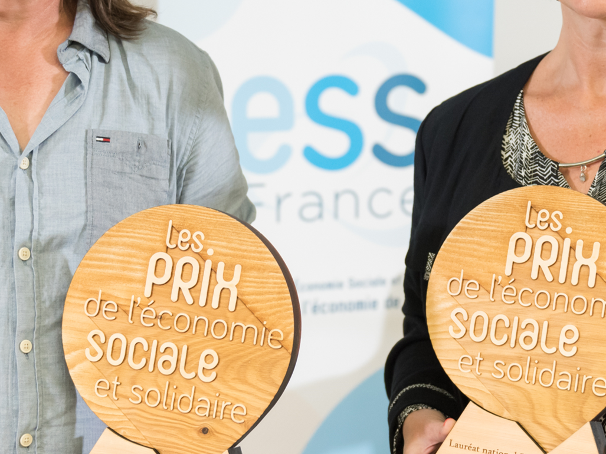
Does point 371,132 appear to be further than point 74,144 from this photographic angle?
Yes

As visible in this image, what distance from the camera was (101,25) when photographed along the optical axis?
1.48 m

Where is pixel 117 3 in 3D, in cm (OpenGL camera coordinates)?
(-28, 34, -152)

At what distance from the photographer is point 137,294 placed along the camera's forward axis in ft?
4.31

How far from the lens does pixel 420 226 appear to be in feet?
5.07

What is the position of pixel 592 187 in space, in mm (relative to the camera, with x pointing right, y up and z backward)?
(404, 55, -1354)

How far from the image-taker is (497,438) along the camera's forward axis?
4.14 ft

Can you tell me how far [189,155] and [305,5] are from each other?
129 centimetres

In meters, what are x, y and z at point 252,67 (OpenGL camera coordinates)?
(-0.14, 0.43, -2.67)

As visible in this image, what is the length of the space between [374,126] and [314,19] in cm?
34

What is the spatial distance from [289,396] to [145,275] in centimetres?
157

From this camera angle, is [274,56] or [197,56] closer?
[197,56]

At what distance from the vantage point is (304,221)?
2.73m

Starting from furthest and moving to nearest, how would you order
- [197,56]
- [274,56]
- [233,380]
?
[274,56]
[197,56]
[233,380]

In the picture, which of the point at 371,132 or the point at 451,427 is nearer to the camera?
the point at 451,427

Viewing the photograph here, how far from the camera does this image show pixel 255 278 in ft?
4.15

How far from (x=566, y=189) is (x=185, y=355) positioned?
1.74ft

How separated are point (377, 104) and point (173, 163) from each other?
1.36 m

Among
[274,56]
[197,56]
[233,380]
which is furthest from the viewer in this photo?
[274,56]

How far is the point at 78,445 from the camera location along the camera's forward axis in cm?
142

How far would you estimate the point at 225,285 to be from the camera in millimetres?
1276

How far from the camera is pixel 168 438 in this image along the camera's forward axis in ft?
4.29

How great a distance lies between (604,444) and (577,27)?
0.61 m
